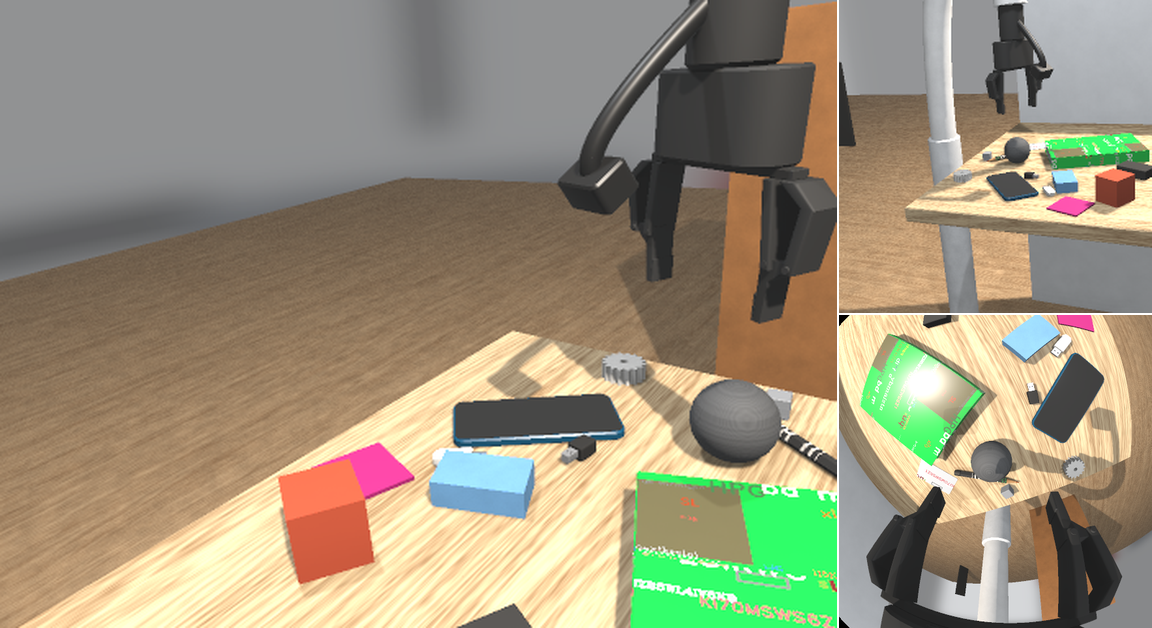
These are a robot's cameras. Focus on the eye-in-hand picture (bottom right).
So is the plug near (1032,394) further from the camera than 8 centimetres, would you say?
yep
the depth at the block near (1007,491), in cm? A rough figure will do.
25 centimetres
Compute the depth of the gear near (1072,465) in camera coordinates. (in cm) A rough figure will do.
22 centimetres
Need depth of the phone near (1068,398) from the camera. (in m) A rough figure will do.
0.16 metres
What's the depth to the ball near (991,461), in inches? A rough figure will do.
7 inches
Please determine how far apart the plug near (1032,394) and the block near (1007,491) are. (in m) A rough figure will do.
0.17 metres
